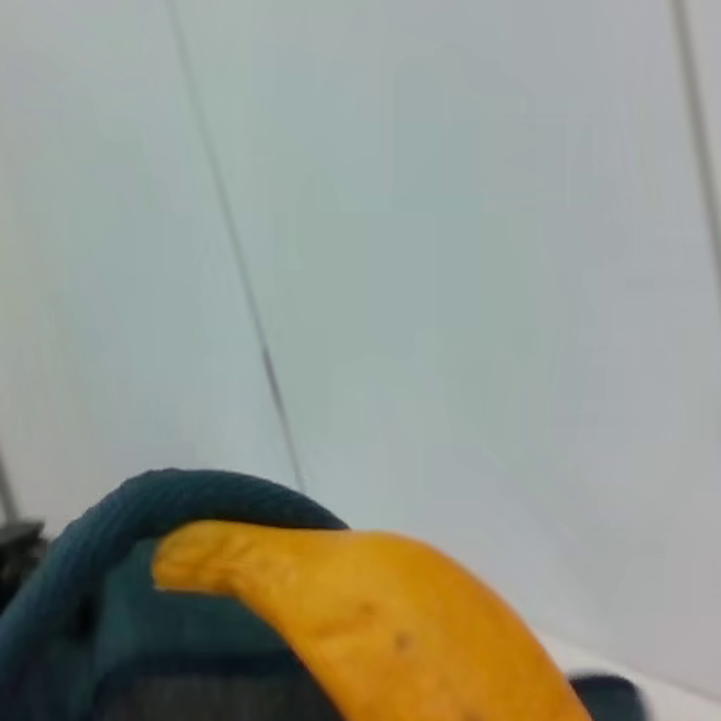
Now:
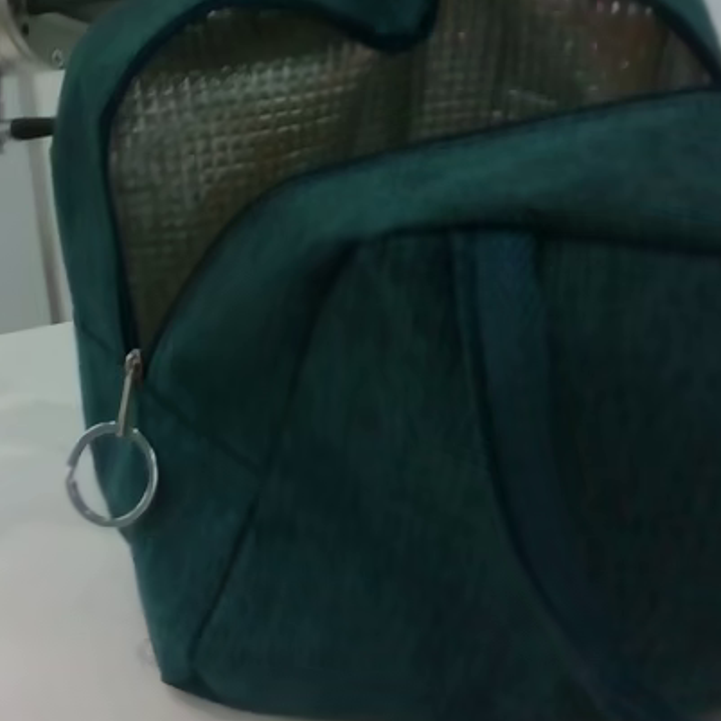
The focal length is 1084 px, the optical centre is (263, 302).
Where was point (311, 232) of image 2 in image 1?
out of view
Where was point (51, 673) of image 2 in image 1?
out of view
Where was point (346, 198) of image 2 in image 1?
out of view
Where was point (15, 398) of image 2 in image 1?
out of view
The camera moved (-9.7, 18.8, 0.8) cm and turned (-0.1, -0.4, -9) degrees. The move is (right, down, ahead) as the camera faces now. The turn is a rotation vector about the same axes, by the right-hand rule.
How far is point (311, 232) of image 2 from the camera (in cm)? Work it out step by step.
In image 1: out of view, so can't triangulate
Depth ≈ 27.4 cm
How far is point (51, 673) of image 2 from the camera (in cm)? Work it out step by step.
In image 1: out of view, so can't triangulate
Depth ≈ 36.2 cm
